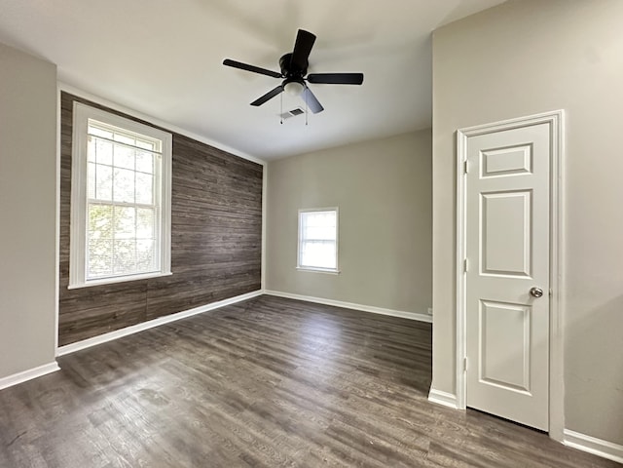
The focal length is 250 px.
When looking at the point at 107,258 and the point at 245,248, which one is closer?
the point at 107,258

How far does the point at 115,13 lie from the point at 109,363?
3216 millimetres

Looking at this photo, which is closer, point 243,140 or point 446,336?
point 446,336

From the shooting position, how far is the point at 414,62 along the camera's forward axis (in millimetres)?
2521

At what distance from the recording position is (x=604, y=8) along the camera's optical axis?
1591mm

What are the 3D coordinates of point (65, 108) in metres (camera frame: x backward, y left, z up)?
(-2.88, 2.82, 1.43)

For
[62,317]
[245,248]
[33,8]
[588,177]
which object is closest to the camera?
[588,177]

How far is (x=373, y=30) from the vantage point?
2.14m

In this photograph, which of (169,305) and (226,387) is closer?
(226,387)

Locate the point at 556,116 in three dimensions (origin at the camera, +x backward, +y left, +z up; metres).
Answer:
(-1.67, -1.63, 0.78)

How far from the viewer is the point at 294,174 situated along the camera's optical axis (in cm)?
550

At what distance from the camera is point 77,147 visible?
294 centimetres

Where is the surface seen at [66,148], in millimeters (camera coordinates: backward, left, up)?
(-2871, 2797, 973)

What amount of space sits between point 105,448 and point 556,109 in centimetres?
366

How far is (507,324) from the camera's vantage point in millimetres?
1824

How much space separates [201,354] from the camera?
2852mm

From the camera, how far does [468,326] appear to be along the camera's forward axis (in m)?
1.95

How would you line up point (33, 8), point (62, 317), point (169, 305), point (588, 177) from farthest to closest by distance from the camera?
point (169, 305)
point (62, 317)
point (33, 8)
point (588, 177)

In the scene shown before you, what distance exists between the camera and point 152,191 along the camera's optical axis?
379 cm

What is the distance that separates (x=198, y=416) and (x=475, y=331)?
86.2 inches

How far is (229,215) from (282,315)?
7.17 ft

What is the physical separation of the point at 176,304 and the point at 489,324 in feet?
13.6

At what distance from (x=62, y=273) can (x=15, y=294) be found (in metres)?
0.55
